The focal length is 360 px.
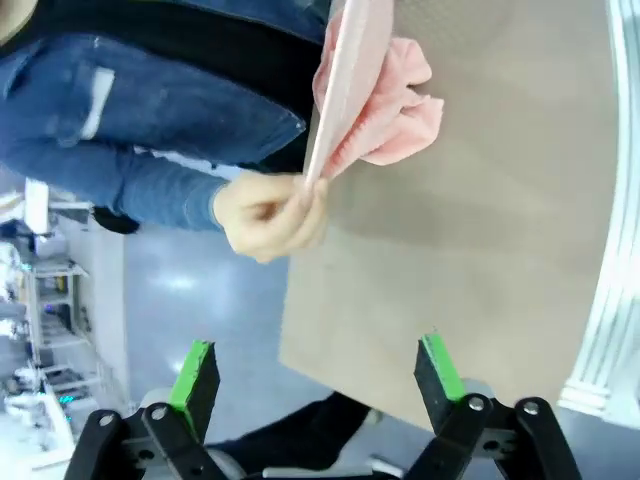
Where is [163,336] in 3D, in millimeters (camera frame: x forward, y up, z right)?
(2807, -769, -1314)

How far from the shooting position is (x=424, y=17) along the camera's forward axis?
59.0cm

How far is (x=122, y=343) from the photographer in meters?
3.357

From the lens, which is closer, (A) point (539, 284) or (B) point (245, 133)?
(A) point (539, 284)

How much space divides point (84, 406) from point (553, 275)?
5.437 meters

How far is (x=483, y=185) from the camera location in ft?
1.813

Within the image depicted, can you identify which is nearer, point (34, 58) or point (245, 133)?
point (34, 58)

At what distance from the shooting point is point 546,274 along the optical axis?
1.626 feet

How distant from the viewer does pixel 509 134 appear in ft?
1.708

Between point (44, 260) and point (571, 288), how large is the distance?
5.322m

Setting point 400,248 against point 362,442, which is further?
point 362,442

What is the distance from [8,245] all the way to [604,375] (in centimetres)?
510.2

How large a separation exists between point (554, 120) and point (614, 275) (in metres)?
0.321

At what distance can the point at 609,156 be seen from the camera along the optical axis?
0.423m

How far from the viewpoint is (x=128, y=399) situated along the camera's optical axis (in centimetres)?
344.0

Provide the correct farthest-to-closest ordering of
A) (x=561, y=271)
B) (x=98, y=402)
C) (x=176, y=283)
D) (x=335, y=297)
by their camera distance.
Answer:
(x=98, y=402)
(x=176, y=283)
(x=335, y=297)
(x=561, y=271)

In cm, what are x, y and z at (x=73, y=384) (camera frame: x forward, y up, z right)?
(396.5, -193.5, -341.9)

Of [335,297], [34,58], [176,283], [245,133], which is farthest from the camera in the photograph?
[176,283]

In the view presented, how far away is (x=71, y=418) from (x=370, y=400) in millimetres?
4956

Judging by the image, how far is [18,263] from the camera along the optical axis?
10.740 ft

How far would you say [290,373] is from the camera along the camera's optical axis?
6.548 ft

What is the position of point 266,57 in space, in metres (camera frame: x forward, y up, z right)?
(0.603, 0.346, -0.097)

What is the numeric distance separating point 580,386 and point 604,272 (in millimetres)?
236
